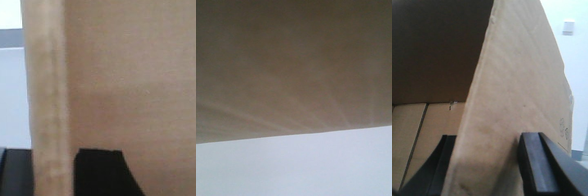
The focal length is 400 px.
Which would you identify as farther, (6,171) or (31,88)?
(6,171)

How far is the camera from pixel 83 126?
0.298 meters

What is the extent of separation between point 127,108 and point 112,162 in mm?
197

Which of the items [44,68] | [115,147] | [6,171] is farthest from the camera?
[115,147]

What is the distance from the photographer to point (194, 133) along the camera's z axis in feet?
1.037

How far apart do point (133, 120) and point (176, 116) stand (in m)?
0.033

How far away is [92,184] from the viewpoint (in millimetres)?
96

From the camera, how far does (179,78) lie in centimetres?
31.2

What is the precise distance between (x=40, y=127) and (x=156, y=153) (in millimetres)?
240

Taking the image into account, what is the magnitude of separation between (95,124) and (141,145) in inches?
1.47

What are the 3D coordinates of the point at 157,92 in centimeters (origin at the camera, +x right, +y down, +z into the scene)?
(4.3, -0.4, 30.6)

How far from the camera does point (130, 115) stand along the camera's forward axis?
303 mm

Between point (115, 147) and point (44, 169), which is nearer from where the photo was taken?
point (44, 169)

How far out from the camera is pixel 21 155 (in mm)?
110

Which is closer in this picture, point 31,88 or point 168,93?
point 31,88

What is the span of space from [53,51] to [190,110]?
0.826 ft

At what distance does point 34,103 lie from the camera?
3.05 inches

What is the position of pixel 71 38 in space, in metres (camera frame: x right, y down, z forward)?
(-0.019, -0.044, 0.299)

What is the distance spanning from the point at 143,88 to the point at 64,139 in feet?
0.743

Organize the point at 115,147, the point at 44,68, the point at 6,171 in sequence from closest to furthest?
1. the point at 44,68
2. the point at 6,171
3. the point at 115,147

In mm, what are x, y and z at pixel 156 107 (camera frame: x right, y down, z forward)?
(42, 7, 306)

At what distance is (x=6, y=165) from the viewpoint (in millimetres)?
105

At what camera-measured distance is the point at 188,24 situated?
315 millimetres
